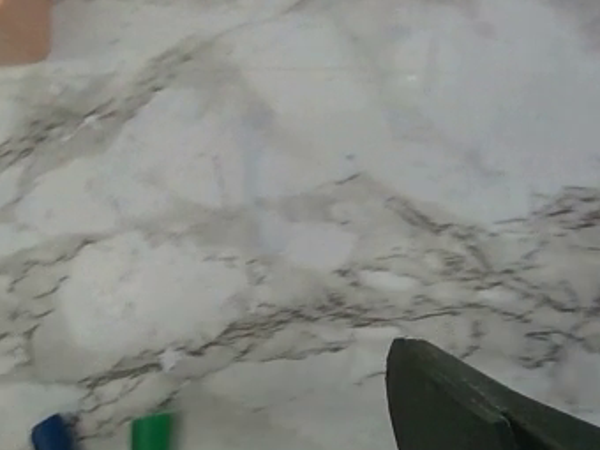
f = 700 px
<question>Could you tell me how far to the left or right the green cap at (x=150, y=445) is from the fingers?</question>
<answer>left by 1.4 centimetres</answer>
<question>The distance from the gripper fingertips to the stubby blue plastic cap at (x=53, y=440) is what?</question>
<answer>11.0 centimetres</answer>
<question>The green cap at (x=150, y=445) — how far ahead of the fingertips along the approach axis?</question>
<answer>2.2 centimetres</answer>
